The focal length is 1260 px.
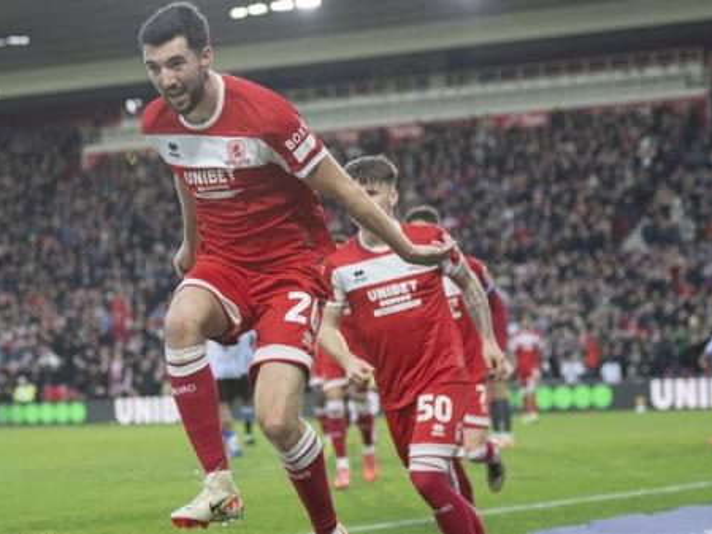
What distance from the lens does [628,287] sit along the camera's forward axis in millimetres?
31330

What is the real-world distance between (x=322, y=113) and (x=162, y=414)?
13.1m

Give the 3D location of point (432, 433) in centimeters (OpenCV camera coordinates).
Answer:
(42, 92, 698)

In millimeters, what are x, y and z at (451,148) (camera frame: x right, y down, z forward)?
(2920, -3653, 38952)

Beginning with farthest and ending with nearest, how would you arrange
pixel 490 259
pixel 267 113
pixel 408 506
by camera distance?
pixel 490 259 > pixel 408 506 > pixel 267 113

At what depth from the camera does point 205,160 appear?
5942mm

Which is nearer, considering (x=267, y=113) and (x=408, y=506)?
(x=267, y=113)

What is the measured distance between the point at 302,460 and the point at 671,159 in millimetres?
30964

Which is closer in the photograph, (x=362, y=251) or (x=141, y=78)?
(x=362, y=251)

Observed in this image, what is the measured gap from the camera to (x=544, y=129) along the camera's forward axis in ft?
125

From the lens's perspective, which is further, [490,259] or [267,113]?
[490,259]

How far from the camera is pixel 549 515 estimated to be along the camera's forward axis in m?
10.1

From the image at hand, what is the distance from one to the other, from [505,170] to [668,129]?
15.7 feet

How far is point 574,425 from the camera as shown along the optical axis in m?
23.2

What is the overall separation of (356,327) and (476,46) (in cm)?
3014

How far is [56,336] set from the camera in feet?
114

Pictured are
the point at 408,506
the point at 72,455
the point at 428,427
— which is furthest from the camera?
the point at 72,455

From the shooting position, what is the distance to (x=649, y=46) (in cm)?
3996

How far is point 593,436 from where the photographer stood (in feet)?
64.6

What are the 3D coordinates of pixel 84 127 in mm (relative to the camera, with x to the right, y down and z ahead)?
(-9812, -5052, 45501)

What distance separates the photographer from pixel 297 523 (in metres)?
9.98

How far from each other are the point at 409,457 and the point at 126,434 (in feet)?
61.3

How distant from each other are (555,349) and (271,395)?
24.6 metres
